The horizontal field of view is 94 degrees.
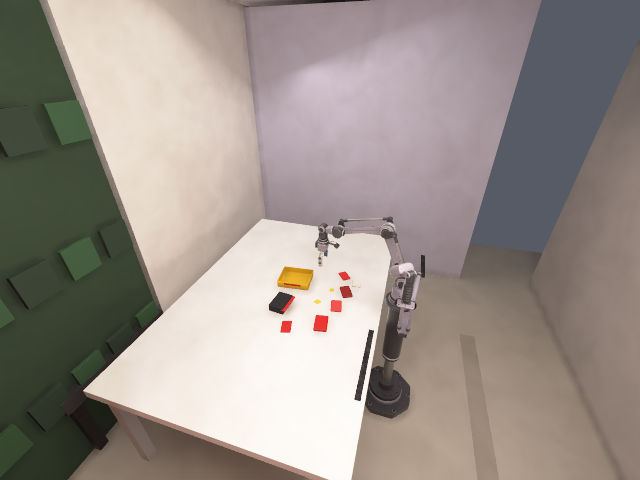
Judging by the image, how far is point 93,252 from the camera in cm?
164.2

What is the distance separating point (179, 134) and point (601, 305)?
324.2 centimetres

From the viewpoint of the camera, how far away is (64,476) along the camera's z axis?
1.721 m

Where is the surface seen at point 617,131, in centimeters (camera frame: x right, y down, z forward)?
(221.6, -80.8, 222.9)

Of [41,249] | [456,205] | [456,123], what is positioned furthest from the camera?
[456,205]

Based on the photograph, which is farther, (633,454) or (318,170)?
(318,170)

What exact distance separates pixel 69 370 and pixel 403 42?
3.213 m

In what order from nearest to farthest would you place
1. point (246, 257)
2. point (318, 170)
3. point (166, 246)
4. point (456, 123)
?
point (166, 246) < point (246, 257) < point (456, 123) < point (318, 170)

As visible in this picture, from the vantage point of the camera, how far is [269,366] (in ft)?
5.053

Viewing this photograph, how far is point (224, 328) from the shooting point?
1.761 metres

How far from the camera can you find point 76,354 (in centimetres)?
168.3

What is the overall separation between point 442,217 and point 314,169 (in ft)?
4.663

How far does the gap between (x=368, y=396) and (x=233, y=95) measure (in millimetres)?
2728

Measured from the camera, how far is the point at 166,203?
2.130 m

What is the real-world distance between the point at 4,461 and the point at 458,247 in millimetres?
3554

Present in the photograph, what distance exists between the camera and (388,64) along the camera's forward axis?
2.543 metres

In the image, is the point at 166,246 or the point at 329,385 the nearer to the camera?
the point at 329,385

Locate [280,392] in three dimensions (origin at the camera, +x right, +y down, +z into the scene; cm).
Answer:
(-18.7, 72.3, 141.9)

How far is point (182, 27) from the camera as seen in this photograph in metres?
2.036

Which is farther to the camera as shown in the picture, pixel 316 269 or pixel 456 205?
pixel 456 205

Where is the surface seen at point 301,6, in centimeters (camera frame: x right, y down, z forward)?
(-15.6, -196.6, 252.0)

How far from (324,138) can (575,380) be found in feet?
9.568

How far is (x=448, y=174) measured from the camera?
9.311 feet
